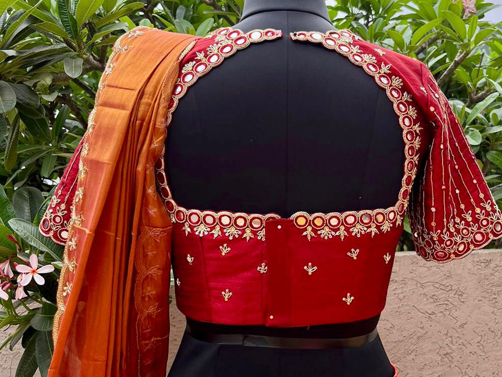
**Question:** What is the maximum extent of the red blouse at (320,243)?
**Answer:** around 57.8 centimeters

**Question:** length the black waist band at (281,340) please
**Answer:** around 24.3 centimeters

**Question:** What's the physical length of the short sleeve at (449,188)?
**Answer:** around 29.0 centimeters

